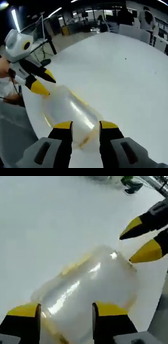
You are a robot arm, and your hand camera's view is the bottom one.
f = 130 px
distance camera the spot at (0,280)
Spell it out.
Two hundred millimetres.
Depth of the spot at (162,302) from the viewer? Spell it out.
Three hundred thirty-two millimetres.
Between the spot at (139,202) and the spot at (93,216), which is at greater depth?
The spot at (139,202).
For this image, determine the depth of the spot at (23,234). Spell it out.
Two hundred seventy millimetres.
How far away does the spot at (118,185) sit from the point where this was shot? Spell it out.
Seven hundred thirty-two millimetres.
What's the distance from my viewpoint to the spot at (165,294)? Spell it out.
Three hundred forty millimetres.
